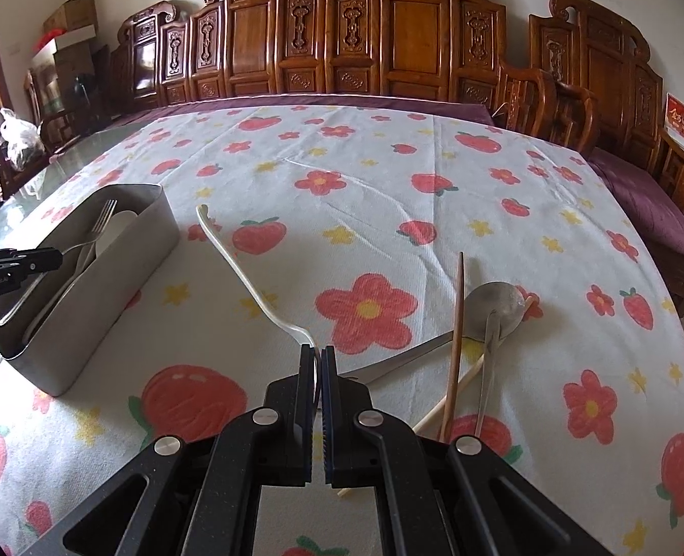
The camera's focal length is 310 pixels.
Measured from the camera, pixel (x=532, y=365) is 177 millimeters away.
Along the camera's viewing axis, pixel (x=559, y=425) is 146 millimeters out.
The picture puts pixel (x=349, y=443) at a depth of 75 millimeters.
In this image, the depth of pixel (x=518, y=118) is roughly 687 millimeters.
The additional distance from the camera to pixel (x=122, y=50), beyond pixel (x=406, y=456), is 1070 millimeters.
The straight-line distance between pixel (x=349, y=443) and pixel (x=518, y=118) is 925 millimeters.
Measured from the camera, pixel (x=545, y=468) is 128 millimeters away.
